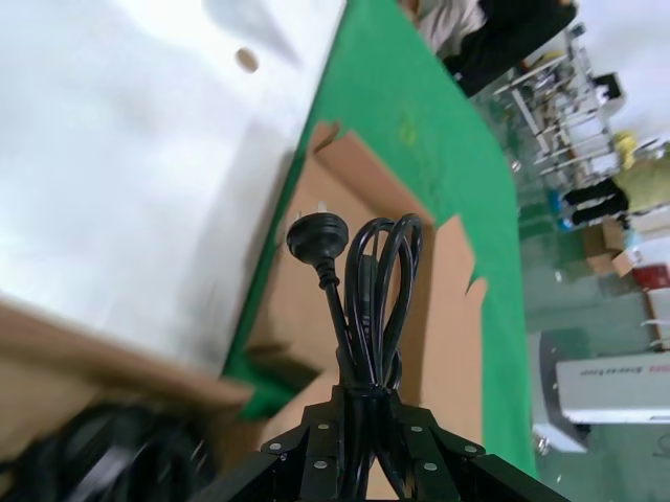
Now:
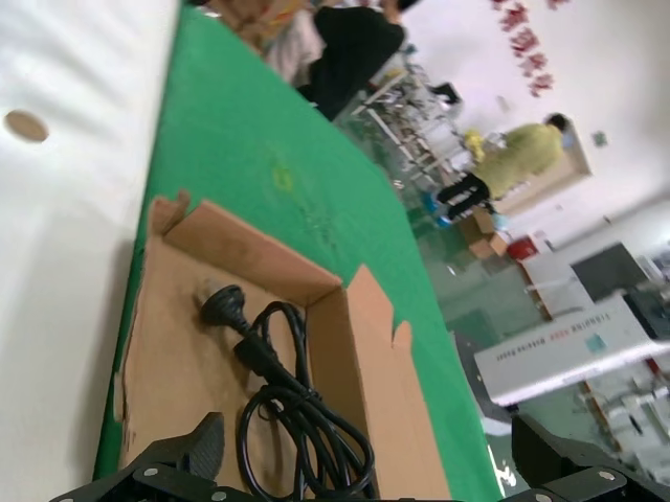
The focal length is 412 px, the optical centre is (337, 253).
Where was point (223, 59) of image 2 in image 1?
[382, 24]
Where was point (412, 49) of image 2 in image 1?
[580, 30]
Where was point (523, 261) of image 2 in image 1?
[651, 292]
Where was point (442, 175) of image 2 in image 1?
[577, 175]
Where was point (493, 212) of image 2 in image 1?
[627, 228]
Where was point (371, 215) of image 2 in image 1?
[478, 186]
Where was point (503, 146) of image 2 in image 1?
[660, 156]
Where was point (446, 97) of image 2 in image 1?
[606, 90]
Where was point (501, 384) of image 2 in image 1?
[578, 399]
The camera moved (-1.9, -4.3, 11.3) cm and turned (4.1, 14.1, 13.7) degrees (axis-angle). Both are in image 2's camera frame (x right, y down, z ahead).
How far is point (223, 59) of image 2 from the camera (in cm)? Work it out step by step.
Same point in image 1: (382, 24)
Lens distortion: small
With the camera's turn undone = (382, 24) rotated by (-4.1, -14.1, -13.7) degrees = (230, 65)
Shift in x = 230 - 223 = 7 px, too small to triangulate
Depth: about 59.3 cm
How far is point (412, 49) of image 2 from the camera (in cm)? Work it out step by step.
Same point in image 1: (580, 30)
Lens distortion: small
With the camera's turn undone = (580, 30) rotated by (-4.1, -14.1, -13.7) degrees = (406, 51)
Shift in x = 406 - 412 = -6 px, too small to triangulate
Depth: about 463.8 cm
